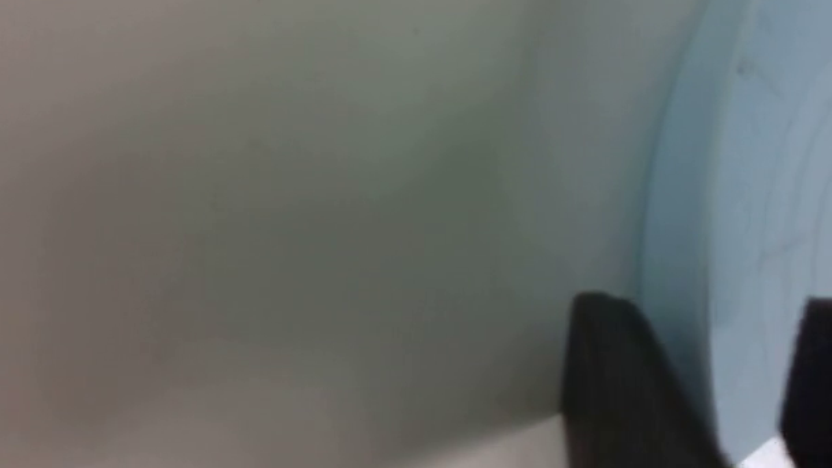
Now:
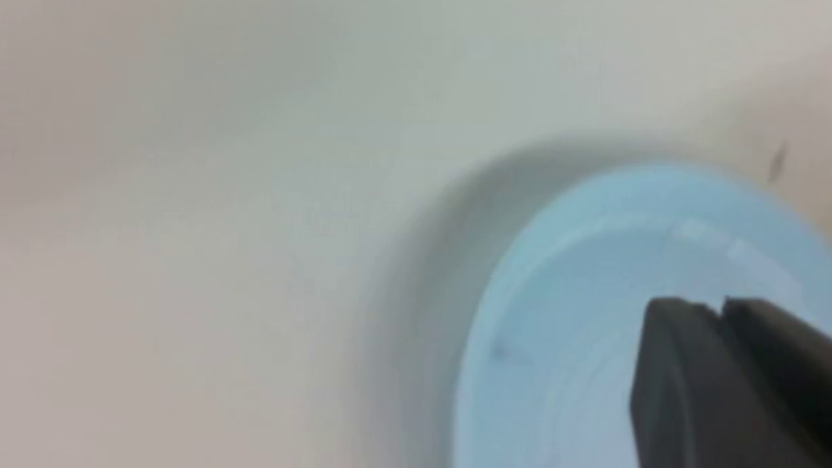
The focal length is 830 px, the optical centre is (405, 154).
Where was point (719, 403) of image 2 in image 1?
on the gripper
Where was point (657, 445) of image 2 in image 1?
on the gripper
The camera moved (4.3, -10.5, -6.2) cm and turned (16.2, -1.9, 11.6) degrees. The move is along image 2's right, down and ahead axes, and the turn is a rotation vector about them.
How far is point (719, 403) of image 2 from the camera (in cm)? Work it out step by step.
Same point in image 1: it moves with the camera, so can't triangulate
Depth by eye ≈ 8.6 cm
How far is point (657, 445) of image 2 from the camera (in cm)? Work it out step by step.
Same point in image 1: it moves with the camera, so can't triangulate
Depth by eye ≈ 10.6 cm
